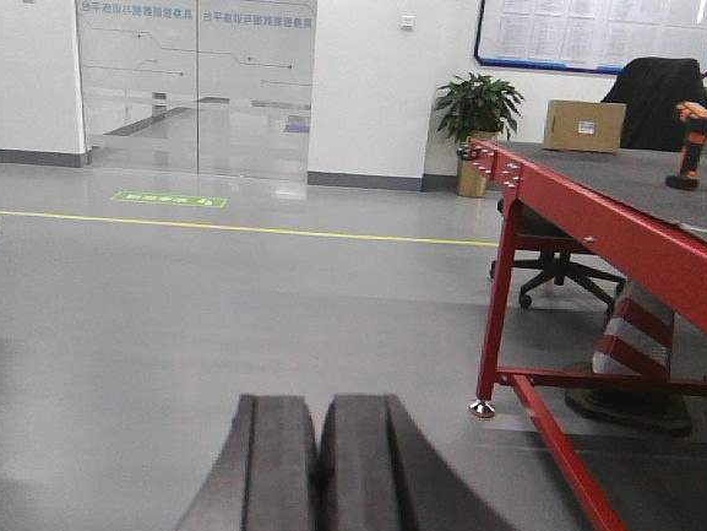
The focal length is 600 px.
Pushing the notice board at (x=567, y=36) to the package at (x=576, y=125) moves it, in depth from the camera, closer
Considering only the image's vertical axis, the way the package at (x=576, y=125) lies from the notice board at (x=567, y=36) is down.
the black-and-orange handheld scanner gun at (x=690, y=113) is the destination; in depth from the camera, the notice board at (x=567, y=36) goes closer
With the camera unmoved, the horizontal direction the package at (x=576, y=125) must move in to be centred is left.
